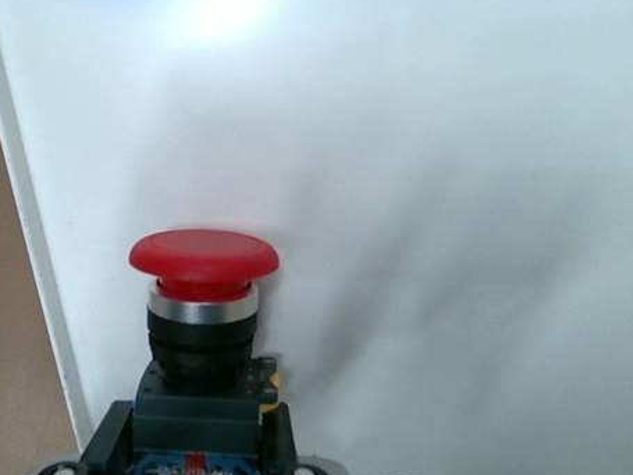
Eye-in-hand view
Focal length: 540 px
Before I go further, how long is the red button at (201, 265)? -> 0.038 m
